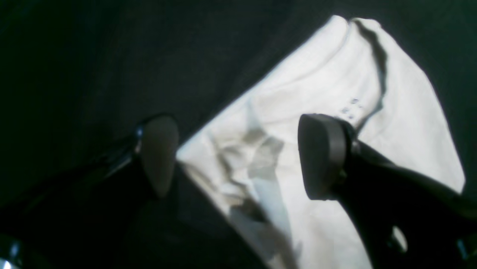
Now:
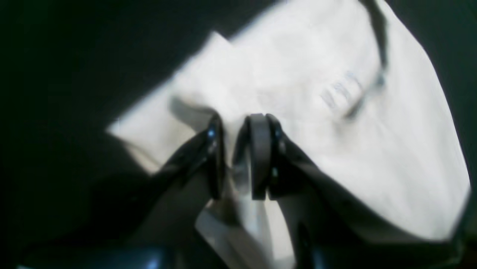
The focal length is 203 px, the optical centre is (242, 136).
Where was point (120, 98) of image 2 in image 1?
[178, 130]
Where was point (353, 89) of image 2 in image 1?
[357, 105]
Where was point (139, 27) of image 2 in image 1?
[188, 76]
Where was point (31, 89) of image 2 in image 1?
[118, 129]
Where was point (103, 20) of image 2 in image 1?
[163, 73]
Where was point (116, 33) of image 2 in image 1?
[172, 82]
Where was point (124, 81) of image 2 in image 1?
[180, 117]
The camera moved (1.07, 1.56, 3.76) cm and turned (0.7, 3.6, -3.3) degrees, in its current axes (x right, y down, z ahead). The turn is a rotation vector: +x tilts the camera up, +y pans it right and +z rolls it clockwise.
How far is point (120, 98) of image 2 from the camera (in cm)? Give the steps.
Match in image 1: (178, 130)
Lens distortion: small
With the camera's turn undone = (178, 130) rotated by (-0.7, -3.6, 3.3) degrees = (164, 128)
Parallax in x = 164 - 120 = 44 px
Pixels from centre = 164 - 242 = -78 px
Depth = (focal length × move right - pixels from centre × move ahead) / parallax = (203 × 1.07 - (-78) × 3.76) / 44 = (217.21 - (-293.28)) / 44 = 510.49 / 44 = 11.6 cm
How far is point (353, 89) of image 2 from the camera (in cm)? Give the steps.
Match in image 1: (357, 105)
Lens distortion: small
With the camera's turn undone = (357, 105) rotated by (-0.7, -3.6, 3.3) degrees = (342, 115)
Parallax in y = 115 - 89 = 26 px
Pixels from centre = 115 - 136 = -21 px
Depth = (focal length × move down - pixels from centre × move ahead) / parallax = (203 × 1.56 - (-21) × 3.76) / 26 = (316.68 - (-78.96)) / 26 = 395.64 / 26 = 15.2 cm
